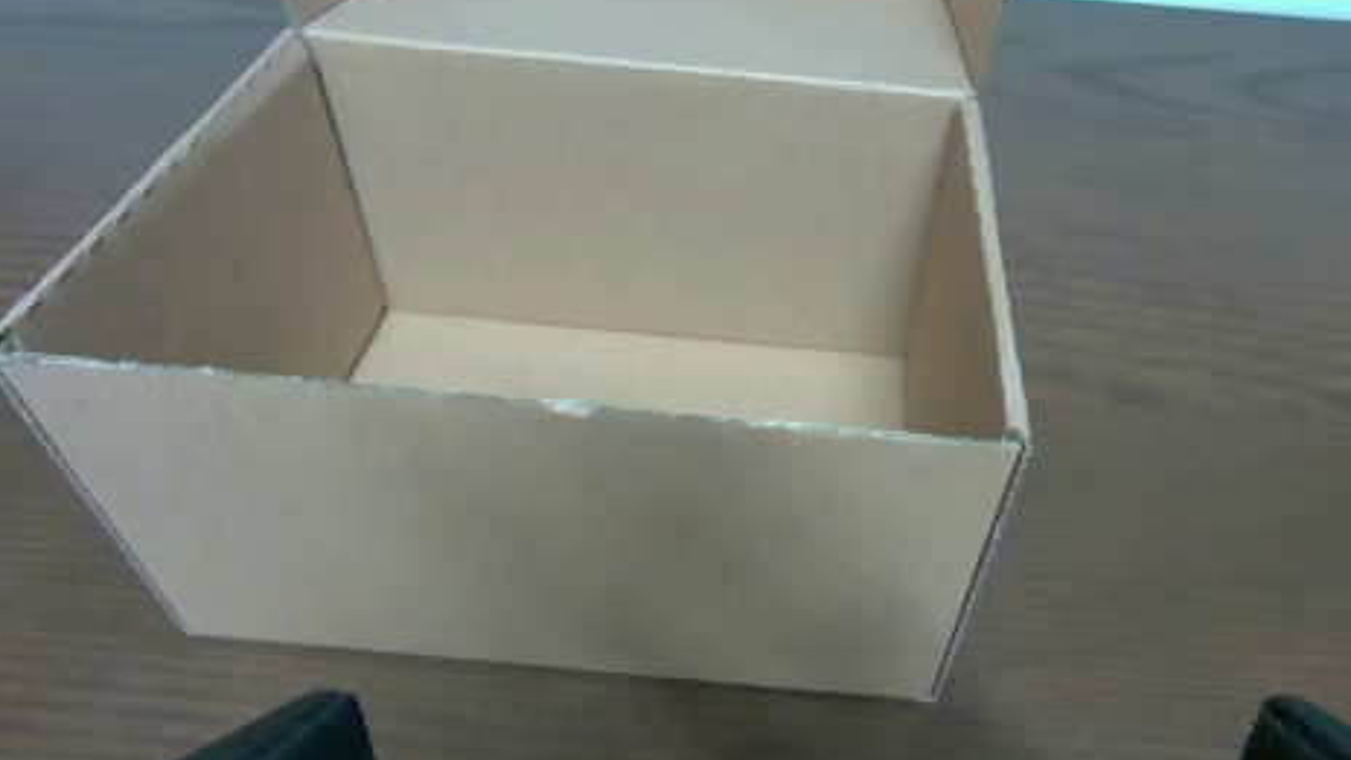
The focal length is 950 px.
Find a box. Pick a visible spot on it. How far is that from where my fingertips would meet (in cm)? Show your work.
Where the fingertips would meet: pixel (788, 746), depth ~ 9.5 cm
Box: pixel (510, 368), depth ~ 31.7 cm
Forward = object depth - fingertip depth = 31.7 - 9.5 = 22.2 cm
Right of the fingertips ~ -9.5 cm
Down from the fingertips ~ -4.8 cm
Total distance = sqrt(forward**2 + right**2 + down**2) = sqrt(22.2**2 + (-9.5)**2 + (-4.8)**2) = 24.6 cm
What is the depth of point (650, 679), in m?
0.245
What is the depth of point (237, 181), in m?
0.236
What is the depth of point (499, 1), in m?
0.297
